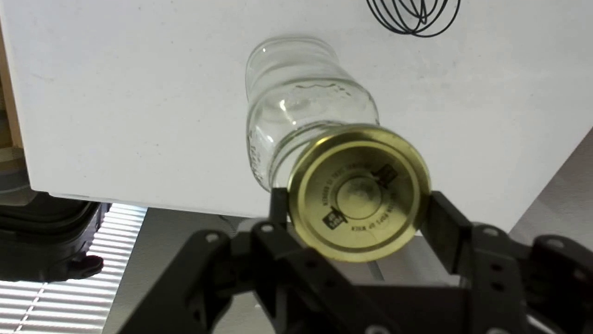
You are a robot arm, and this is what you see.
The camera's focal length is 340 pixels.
> Estimate the camera's range to the spot at (96, 293). I need it in cm. Leave out the unit.
72.7
> Estimate the camera's range to the spot at (508, 316). I need it in cm. Leave out the unit.
7.4
> Estimate the camera's range to the spot at (225, 140). I need it in cm. Leave out the unit.
35.1
> Estimate the camera's range to the spot at (565, 81). I need it in cm. Leave out the unit.
36.4
> Estimate the camera's range to the spot at (353, 247). I need it in cm. Leave out the unit.
15.7
